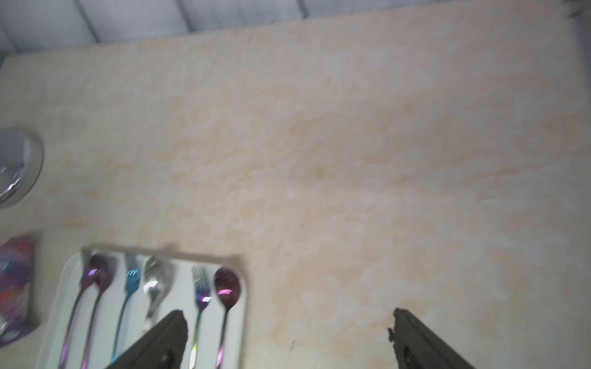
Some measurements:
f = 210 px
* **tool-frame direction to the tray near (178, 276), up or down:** Down
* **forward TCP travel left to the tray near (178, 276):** 15.5 cm
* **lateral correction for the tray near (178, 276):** Left by 17.3 cm
